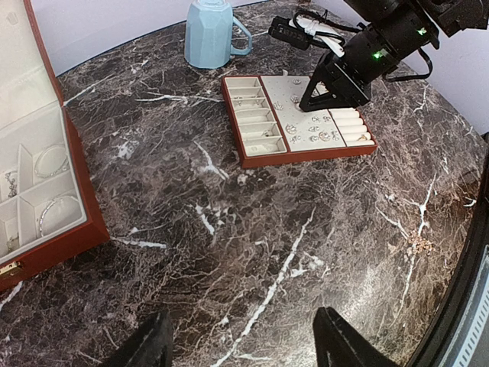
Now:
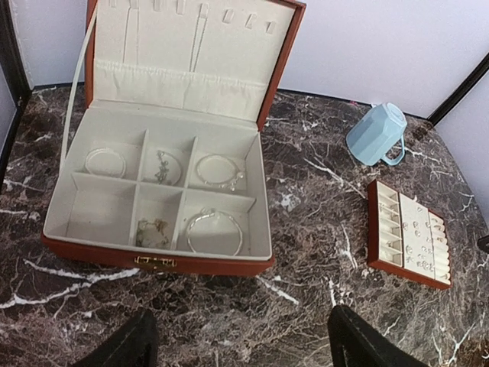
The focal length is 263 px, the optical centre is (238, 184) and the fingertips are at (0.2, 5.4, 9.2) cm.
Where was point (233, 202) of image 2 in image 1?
[62, 182]
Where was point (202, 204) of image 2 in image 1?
[46, 197]
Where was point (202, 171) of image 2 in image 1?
[40, 169]
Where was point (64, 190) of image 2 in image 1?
out of view
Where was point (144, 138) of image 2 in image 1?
out of view
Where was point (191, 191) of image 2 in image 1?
[26, 193]
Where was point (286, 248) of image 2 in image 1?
[133, 196]
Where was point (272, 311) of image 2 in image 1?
[140, 266]
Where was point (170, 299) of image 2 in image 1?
[50, 295]
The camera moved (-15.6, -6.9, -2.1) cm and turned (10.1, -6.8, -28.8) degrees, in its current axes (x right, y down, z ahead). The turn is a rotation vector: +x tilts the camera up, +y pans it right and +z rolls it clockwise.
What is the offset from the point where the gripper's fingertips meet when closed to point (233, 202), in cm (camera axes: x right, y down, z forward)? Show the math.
Same point in image 1: (62, 182)
Lens distortion: too large to triangulate
Depth by eye ≈ 31.0 cm
Right of the camera = (x − centre x) × depth / focal length = (233 − 238) × 31.0 / 263 = -0.6 cm
Down from the camera = (y − centre y) × depth / focal length = (202 − 184) × 31.0 / 263 = 2.1 cm
From the fingertips = (right, down, depth) − fingertips = (-0.6, 2.1, 31.0) − (0.2, 5.4, 9.2) = (-0.8, -3.3, 21.8) cm
Between the fingers? no
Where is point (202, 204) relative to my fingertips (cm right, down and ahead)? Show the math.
Same point in image 1: (46, 197)
Lens distortion: too large to triangulate
Depth by eye ≈ 31.1 cm
Right of the camera = (x − centre x) × depth / focal length = (202 − 238) × 31.1 / 263 = -4.3 cm
Down from the camera = (y − centre y) × depth / focal length = (204 − 184) × 31.1 / 263 = 2.4 cm
From the fingertips = (right, down, depth) − fingertips = (-4.3, 2.4, 31.1) − (0.2, 5.4, 9.2) = (-4.5, -3.0, 21.9) cm
Between the fingers? no
